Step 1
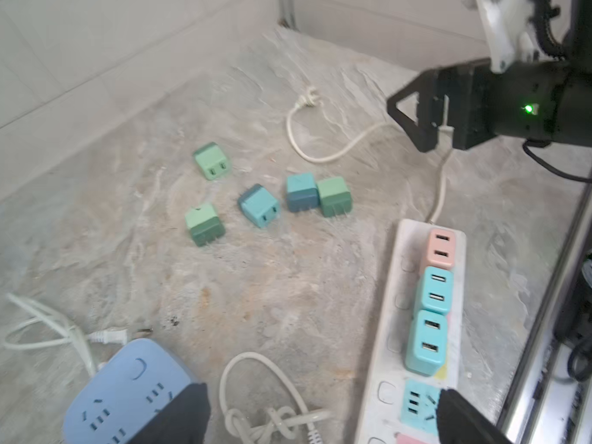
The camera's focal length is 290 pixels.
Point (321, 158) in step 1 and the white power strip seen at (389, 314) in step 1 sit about 26 centimetres from each other.
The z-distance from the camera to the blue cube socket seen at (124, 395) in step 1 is 28 centimetres.
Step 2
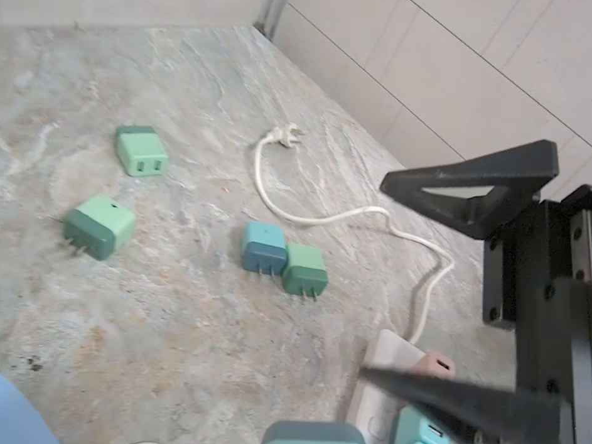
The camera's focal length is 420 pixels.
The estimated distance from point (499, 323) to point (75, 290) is 31 centimetres.
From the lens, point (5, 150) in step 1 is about 51 centimetres away.
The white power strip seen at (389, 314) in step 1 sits 29 centimetres from the camera.
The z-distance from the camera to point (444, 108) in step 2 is 72 centimetres.
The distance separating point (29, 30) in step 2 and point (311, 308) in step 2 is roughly 47 centimetres.
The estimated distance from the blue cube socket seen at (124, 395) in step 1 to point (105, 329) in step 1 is 10 centimetres.
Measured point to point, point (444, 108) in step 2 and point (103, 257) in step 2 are 58 centimetres apart.
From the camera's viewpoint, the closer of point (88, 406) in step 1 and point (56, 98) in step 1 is point (88, 406) in step 1.
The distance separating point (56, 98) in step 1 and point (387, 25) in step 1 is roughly 64 centimetres.
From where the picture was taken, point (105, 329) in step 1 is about 36 centimetres away.
